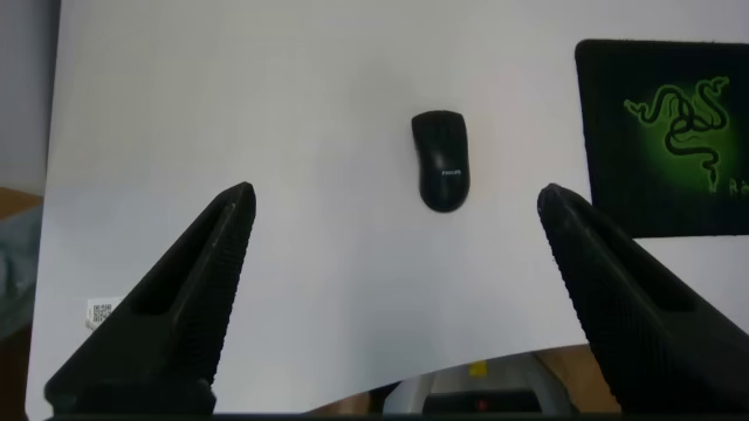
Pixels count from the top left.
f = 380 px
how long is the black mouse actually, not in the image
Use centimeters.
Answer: Around 10.7 cm
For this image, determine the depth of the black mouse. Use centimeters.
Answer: Around 39.6 cm
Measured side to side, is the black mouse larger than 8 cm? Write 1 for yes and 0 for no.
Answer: 0
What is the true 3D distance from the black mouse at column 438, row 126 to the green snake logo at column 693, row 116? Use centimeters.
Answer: Around 34.2 cm
